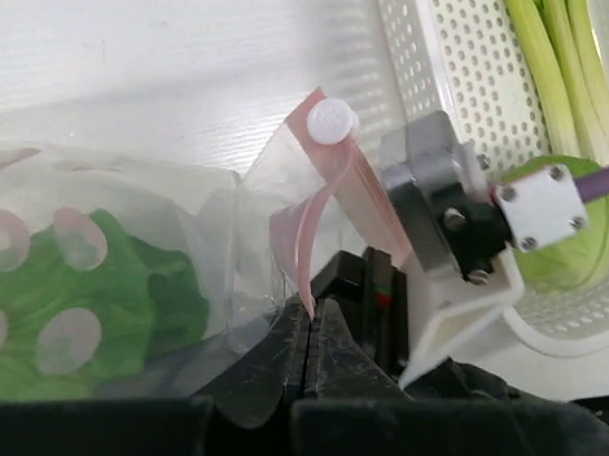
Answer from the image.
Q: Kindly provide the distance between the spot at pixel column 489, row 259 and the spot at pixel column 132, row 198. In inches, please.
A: 9.3 inches.
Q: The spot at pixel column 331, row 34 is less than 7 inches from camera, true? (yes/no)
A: No.
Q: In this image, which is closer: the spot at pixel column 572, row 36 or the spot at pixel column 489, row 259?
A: The spot at pixel column 489, row 259.
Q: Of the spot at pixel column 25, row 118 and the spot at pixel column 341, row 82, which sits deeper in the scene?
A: The spot at pixel column 341, row 82.
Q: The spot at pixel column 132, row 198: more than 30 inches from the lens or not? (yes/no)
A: No.
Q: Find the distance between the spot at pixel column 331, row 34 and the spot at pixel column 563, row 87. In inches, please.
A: 7.2 inches.
